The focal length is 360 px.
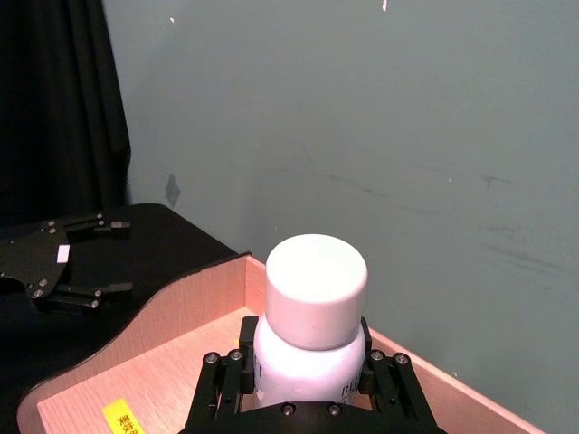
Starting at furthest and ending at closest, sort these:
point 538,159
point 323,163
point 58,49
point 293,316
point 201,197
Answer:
1. point 58,49
2. point 201,197
3. point 323,163
4. point 538,159
5. point 293,316

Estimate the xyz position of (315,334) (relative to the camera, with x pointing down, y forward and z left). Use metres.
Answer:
(0.037, 0.112, -0.009)

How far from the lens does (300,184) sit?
477mm

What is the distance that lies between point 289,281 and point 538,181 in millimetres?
262

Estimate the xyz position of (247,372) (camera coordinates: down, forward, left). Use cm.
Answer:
(5.8, 13.2, 1.5)

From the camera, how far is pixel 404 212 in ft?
1.215

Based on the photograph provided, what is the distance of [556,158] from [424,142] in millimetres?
106

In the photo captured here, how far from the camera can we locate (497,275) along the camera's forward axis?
0.316m

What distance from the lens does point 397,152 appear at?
14.24 inches

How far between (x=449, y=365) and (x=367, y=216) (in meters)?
0.179

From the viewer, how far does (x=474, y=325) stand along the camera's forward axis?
1.119 ft

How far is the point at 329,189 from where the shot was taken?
441 mm

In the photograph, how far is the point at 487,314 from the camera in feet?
1.081

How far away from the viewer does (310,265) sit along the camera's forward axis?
4.66 inches

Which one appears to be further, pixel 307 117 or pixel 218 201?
pixel 218 201

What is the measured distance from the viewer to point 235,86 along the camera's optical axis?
1.746 ft

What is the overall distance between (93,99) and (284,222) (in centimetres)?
61.3

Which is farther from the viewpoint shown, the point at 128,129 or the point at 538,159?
the point at 128,129

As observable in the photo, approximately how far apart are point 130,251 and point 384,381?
561 mm

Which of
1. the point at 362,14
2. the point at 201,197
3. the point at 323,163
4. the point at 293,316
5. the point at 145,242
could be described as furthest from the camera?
the point at 201,197

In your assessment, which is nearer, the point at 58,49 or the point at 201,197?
the point at 201,197

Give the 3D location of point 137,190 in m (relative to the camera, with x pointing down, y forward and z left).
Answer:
(-0.070, 0.922, 0.388)

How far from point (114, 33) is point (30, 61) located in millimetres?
187
